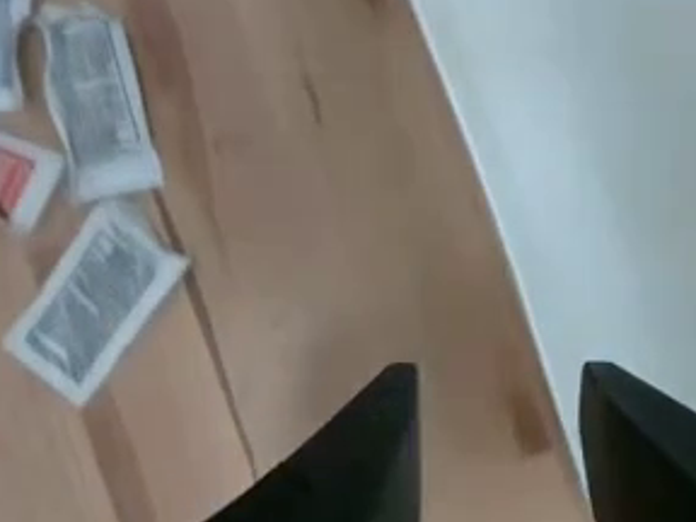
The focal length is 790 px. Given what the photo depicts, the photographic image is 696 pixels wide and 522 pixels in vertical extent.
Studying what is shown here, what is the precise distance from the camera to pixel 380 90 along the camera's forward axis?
0.243 meters

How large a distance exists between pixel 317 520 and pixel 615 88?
0.200 meters

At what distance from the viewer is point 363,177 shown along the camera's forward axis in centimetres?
24.3

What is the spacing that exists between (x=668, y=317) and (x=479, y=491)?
77 millimetres

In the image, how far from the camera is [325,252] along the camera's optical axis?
0.797 ft

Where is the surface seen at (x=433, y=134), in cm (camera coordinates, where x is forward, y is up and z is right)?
(24.0, 3.9, 2.7)

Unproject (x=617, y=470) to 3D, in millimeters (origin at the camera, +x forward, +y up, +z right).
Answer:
(88, -24, 31)

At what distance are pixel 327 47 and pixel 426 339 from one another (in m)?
0.095

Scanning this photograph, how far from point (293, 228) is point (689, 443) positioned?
17.9 cm

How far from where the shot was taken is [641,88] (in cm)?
23.0

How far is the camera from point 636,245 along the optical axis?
0.748 ft

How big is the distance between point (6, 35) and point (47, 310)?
0.284ft

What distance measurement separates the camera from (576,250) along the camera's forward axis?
0.755 feet

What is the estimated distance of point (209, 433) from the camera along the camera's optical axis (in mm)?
245

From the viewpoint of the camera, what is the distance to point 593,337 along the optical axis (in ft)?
0.745

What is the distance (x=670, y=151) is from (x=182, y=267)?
151mm

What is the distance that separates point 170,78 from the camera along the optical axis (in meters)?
0.252

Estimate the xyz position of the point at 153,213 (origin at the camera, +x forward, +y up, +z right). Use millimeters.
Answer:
(250, 14, -58)
